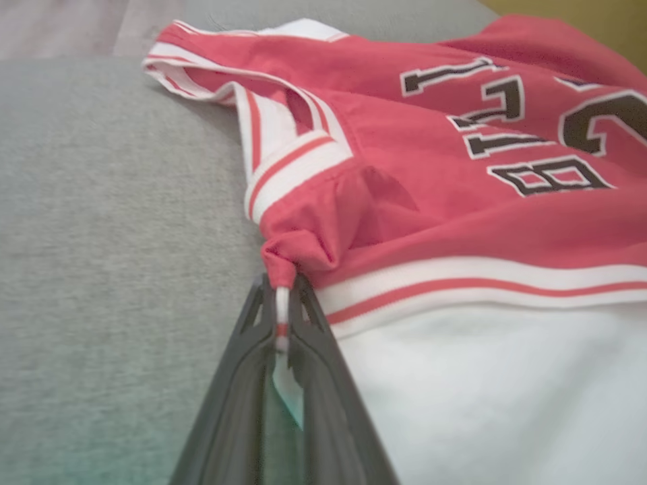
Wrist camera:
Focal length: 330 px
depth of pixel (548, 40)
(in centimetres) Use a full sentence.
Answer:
In camera coordinates, pixel (548, 40) has a depth of 24.1 centimetres.
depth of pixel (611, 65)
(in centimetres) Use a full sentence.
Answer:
From where the picture was taken, pixel (611, 65) is about 22.7 centimetres away.
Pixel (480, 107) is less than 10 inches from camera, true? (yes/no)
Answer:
yes
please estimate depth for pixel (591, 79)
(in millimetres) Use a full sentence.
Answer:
The estimated depth of pixel (591, 79) from the camera is 230 millimetres.
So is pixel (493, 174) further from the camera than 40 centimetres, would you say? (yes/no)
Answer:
no
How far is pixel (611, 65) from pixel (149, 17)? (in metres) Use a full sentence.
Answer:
In the real scene, pixel (611, 65) and pixel (149, 17) are separated by 1.468 metres, point to point.
